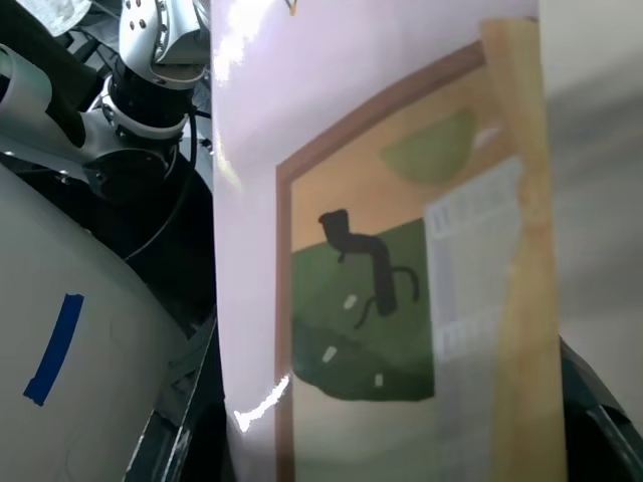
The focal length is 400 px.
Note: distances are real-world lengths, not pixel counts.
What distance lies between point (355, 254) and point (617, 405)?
0.049 meters

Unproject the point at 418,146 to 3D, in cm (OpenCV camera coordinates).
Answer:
(1.5, -1.4, 6.0)

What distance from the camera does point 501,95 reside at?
56 millimetres

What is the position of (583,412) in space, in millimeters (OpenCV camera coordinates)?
(43, 27, 63)

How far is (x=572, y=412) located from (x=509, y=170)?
4.1 centimetres

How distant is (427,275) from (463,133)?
0.071ft

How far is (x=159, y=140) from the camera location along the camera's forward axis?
33.2 cm

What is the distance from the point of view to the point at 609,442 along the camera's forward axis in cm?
6.0

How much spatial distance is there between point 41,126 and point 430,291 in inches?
12.45

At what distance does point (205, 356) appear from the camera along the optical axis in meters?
0.068

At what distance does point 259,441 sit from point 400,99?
5.7cm

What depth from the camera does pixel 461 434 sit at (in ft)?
0.195

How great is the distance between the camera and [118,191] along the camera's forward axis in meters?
0.341

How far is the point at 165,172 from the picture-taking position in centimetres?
35.5

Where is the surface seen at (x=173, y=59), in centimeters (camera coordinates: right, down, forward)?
(-10.1, -12.9, 27.7)

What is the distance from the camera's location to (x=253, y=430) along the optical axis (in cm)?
6.2

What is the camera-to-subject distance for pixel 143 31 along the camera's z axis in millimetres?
268

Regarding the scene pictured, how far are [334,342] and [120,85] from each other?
31.5 cm

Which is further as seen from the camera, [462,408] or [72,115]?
[72,115]

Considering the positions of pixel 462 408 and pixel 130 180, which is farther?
pixel 130 180

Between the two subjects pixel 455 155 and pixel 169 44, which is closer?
pixel 455 155
